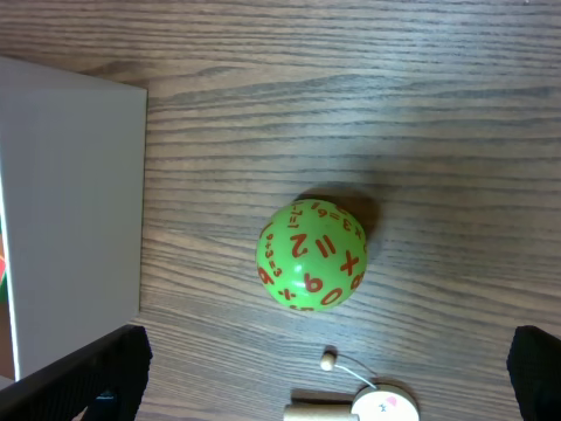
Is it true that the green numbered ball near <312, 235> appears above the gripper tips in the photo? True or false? true
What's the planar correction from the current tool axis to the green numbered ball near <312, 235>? 0.6 centimetres left, then 2.4 centimetres down
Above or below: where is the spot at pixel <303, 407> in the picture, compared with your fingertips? below
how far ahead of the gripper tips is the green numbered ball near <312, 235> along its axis 10.3 centimetres
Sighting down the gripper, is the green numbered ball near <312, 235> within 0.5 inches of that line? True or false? false
